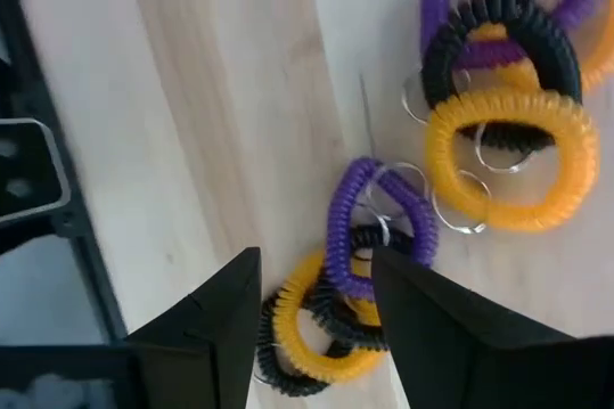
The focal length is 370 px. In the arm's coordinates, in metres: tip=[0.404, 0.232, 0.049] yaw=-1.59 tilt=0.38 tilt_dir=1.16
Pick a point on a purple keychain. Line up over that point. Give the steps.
Purple keychain: pixel (353, 232)
Spot straight below the gripper: (350, 232)
Error right in the image: about 0.000 m
Error up in the image: about -0.002 m
Image right, in the arm's axes = (cos(yaw), sin(yaw)) = (cos(-1.59), sin(-1.59)) = (-0.019, -1.000)
Image up, in the arm's axes = (-sin(yaw), cos(yaw)) = (1.000, -0.019)
Move = error right * image right + error up * image up = 0.000 * (-0.019, -1.000) + (-0.002) * (1.000, -0.019) = (-0.002, 0.000) m
New position = tip + move = (0.404, 0.232) + (-0.002, 0.000) = (0.402, 0.232) m
Distance to move = sqrt((-0.002)^2 + 0.000^2) = 0.002 m
Lined up before moving (within 0.02 m)? 0.002 < 0.02, so yes
